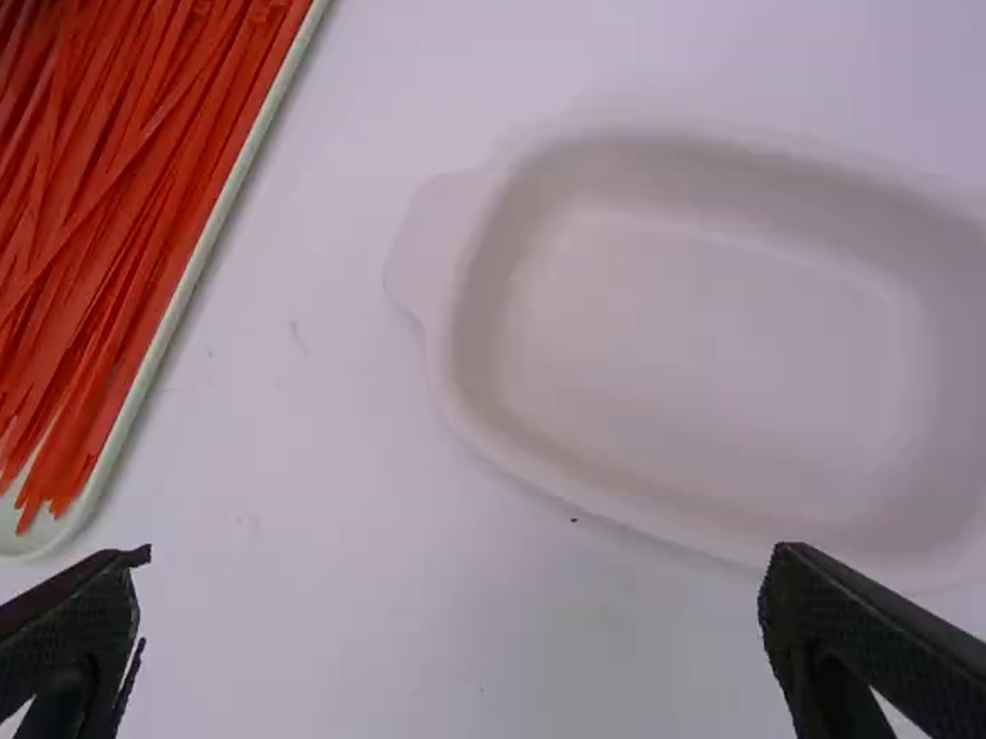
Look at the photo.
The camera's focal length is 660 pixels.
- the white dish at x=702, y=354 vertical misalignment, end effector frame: down by 4.3 cm
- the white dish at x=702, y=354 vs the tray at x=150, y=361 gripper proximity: white dish
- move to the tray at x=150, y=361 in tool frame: left by 13.3 cm, down by 6.1 cm and forward by 18.6 cm
